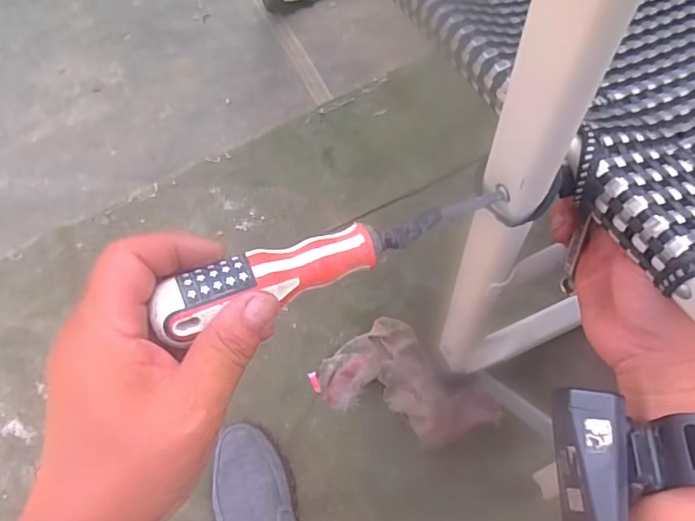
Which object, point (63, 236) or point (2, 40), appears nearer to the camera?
point (63, 236)

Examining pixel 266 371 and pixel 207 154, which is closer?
pixel 266 371

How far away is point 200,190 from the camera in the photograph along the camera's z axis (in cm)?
79.1

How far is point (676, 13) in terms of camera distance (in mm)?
399

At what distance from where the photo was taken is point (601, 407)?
0.28m

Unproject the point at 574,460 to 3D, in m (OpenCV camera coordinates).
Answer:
(0.119, 0.105, 0.274)

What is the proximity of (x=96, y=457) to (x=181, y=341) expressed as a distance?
0.188 feet

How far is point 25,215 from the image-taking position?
775mm

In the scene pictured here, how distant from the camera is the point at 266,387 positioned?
2.357ft

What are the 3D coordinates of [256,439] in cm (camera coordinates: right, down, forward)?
(-11.4, 22.6, 65.9)

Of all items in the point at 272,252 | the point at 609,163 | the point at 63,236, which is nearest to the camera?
the point at 272,252

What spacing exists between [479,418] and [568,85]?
53.9 centimetres

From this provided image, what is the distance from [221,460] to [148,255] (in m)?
0.49

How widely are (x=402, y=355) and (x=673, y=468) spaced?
1.373 ft

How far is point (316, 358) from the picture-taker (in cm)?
72.4

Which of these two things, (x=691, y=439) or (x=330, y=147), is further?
(x=330, y=147)

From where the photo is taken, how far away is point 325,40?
860 millimetres

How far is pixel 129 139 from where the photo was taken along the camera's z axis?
0.81 meters

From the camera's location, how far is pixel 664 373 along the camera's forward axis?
286 millimetres

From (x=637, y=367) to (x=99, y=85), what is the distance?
844mm

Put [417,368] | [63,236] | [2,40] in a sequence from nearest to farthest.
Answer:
[417,368] → [63,236] → [2,40]

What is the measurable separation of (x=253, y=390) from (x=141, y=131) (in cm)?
43.7

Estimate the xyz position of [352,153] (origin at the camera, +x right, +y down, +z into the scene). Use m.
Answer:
(0.007, -0.165, 0.804)
